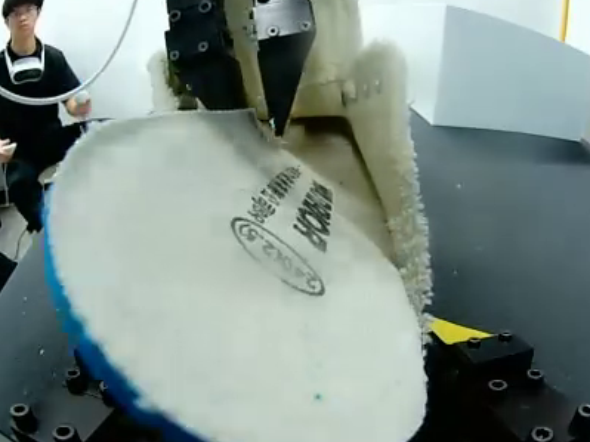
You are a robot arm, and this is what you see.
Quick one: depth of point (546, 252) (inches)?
The camera is 5.9 in from point (546, 252).
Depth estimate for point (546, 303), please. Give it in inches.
I'd estimate 4.7 in.
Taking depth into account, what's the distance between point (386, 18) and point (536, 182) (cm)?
The distance is about 35.9 cm.
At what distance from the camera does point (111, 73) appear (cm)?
Maybe 128.4 cm.
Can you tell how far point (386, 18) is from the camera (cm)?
The camera is 41.2 cm from point (386, 18).
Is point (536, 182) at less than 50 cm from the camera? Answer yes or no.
Yes
